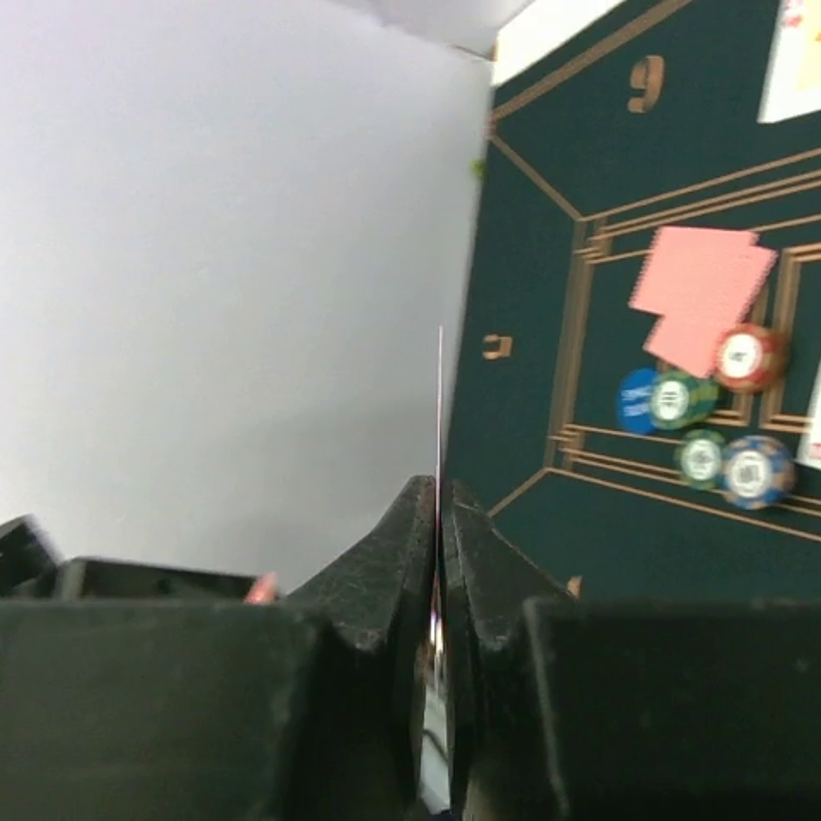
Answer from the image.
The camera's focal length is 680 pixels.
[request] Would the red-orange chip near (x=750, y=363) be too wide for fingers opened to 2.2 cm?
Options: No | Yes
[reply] Yes
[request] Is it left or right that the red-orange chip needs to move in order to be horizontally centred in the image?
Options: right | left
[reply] left
